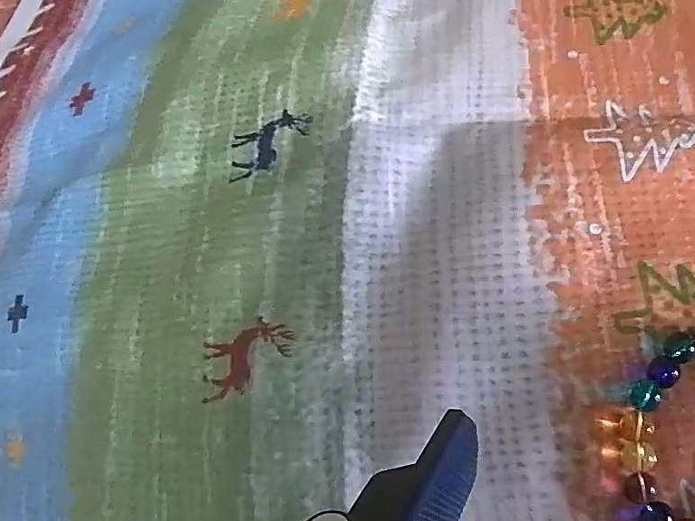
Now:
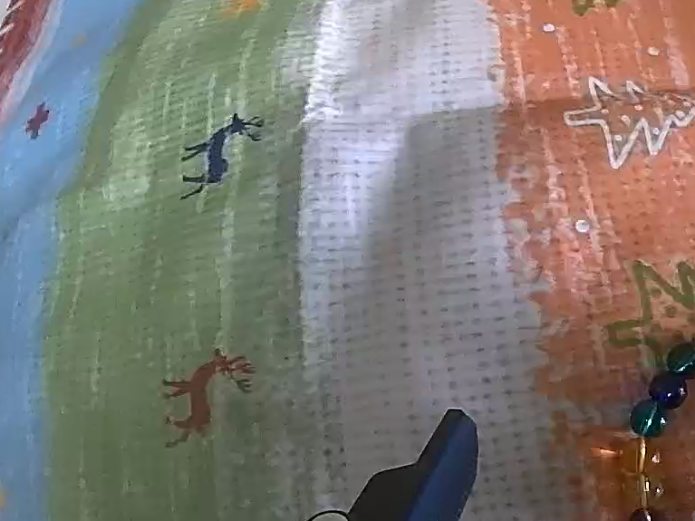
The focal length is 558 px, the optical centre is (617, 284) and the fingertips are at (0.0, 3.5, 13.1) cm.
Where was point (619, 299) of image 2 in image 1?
[624, 293]
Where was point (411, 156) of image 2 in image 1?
[447, 159]
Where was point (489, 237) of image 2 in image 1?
[514, 234]
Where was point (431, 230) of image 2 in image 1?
[463, 224]
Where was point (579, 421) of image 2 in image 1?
[584, 394]
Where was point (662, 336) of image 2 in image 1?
[660, 326]
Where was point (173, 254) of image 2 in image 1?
[220, 230]
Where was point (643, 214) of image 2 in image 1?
[648, 221]
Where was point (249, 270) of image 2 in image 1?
[294, 249]
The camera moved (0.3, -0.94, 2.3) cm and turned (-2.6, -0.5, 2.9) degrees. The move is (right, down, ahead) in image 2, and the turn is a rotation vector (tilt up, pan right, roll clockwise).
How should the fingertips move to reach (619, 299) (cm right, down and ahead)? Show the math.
In image 1: (624, 293)
Lens distortion: small
Corrected for the turn = (624, 293) rotated by (2.6, 0.5, -2.9) degrees = (629, 267)
Disparity in y = 267 - 299 = -32 px
Pixels from centre = 267 - 284 = -17 px
Depth = (focal length * move down - pixels from centre * move ahead) / disparity = (558 * (-0.94) - (-17) * 2.3) / (-32) = (-524.52 - (-39.1)) / (-32) = -485.42 / (-32) = 15.2 cm
Right of the camera = (x - centre x) * depth / focal length = (619 - 617) * 15.2 / 558 = 0.1 cm
Down from the camera = (y - centre y) * depth / focal length = (299 - 284) * 15.2 / 558 = 0.4 cm
Offset = (right, down, depth) - fingertips = (0.1, 0.4, 15.2) - (0.0, 3.5, 13.1) = (0.1, -3.1, 2.1) cm
Would the fingertips close on that exact spot? no
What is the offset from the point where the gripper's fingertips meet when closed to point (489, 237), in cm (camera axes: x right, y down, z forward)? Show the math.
In image 1: (514, 234)
Lens distortion: small
Corrected for the turn = (514, 234) rotated by (2.6, 0.5, -2.9) degrees = (515, 214)
Disparity in x = 515 - 489 = 26 px
Pixels from centre = 515 - 617 = -102 px
Depth = (focal length * move right - pixels from centre * move ahead) / disparity = (558 * 0.3 - (-102) * 2.3) / 26 = (167.4 - (-234.6)) / 26 = 402 / 26 = 15.5 cm
Right of the camera = (x - centre x) * depth / focal length = (489 - 617) * 15.5 / 558 = -3.6 cm
Down from the camera = (y - centre y) * depth / focal length = (237 - 284) * 15.5 / 558 = -1.3 cm
Offset = (right, down, depth) - fingertips = (-3.6, -1.3, 15.5) - (0.0, 3.5, 13.1) = (-3.6, -4.8, 2.4) cm
Would the fingertips close on that exact spot? no
